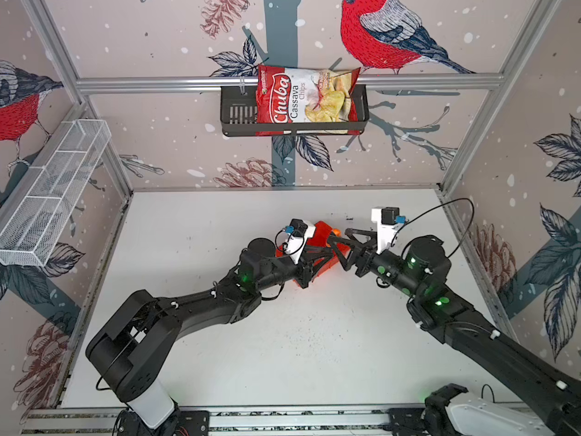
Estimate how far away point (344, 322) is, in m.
0.919
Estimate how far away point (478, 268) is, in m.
1.073
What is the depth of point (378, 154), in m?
1.185
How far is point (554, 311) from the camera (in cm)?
80.4
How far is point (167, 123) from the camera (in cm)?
106.8
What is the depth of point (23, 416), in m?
0.760
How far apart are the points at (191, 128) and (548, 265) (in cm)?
105.2
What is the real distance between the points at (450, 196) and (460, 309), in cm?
81.0
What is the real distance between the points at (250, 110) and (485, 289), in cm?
88.5
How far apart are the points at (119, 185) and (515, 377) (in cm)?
120.8
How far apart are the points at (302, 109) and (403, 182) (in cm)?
58.4
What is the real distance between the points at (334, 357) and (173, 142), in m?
0.830
